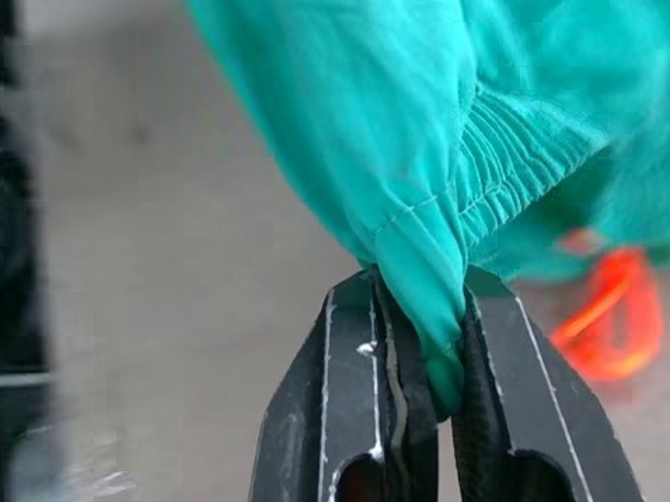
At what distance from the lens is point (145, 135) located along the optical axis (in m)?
0.240

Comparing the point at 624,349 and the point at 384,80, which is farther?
the point at 624,349

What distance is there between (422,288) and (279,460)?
1.11 inches

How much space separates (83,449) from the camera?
0.203 m

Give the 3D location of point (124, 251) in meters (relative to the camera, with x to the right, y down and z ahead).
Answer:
(-0.085, 0.000, 0.225)

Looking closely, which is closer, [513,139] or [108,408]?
[513,139]

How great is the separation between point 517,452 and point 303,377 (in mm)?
26

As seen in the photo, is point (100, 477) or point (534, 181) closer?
point (534, 181)

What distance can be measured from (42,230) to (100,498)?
0.109 m

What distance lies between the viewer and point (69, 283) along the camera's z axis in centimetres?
22.4

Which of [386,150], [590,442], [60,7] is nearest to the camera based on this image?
[590,442]

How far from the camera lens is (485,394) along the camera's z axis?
64mm

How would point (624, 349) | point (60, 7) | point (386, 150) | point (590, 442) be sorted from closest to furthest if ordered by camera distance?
point (590, 442) → point (386, 150) → point (624, 349) → point (60, 7)

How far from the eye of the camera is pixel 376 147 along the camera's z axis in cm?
8.1

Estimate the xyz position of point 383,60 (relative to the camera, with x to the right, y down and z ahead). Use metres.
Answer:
(0.008, -0.030, 0.084)

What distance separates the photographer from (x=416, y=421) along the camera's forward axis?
6.4 centimetres

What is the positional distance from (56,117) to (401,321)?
233mm

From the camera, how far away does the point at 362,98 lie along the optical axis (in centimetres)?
8.3

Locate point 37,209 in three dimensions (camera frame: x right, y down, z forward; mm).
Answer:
(-127, -18, 238)

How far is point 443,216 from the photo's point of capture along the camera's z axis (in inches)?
3.09

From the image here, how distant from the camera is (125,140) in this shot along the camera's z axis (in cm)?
24.1
